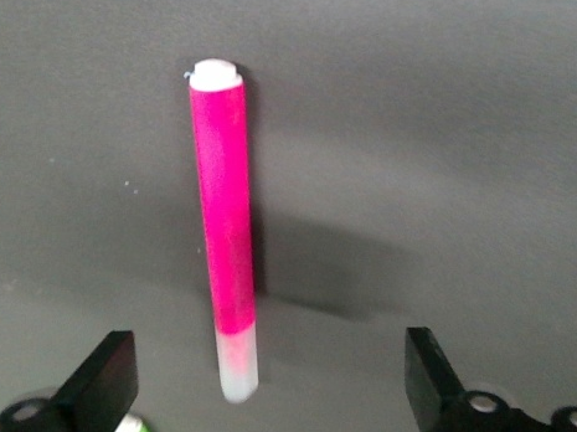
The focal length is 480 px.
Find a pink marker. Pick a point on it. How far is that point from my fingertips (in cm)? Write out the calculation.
Where the fingertips would meet: at (272, 362), depth: about 16.4 cm
Pink marker: at (215, 82), depth: about 13.5 cm
Forward = object depth - fingertip depth = 13.5 - 16.4 = -2.9 cm
Right of the fingertips: about -1.4 cm
Down from the fingertips: about -9.0 cm
Distance = sqrt(forward^2 + right^2 + down^2) = sqrt((-2.9)^2 + (-1.4)^2 + (-9.0)^2) = 9.6 cm
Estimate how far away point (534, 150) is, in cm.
14.1
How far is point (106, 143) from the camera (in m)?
0.162
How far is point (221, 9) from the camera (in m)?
0.136
